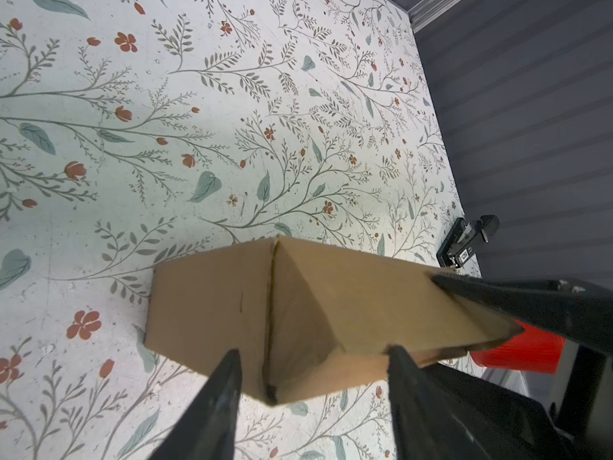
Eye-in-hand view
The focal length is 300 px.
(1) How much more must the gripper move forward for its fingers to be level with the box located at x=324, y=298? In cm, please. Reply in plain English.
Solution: In the pointing direction, the distance still to close between the jaws and the box located at x=324, y=298 is 0.8 cm.
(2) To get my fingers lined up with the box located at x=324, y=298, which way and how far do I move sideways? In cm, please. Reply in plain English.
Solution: Compared with the fingertips, the box located at x=324, y=298 sits off to the side by 0.4 cm to the right.
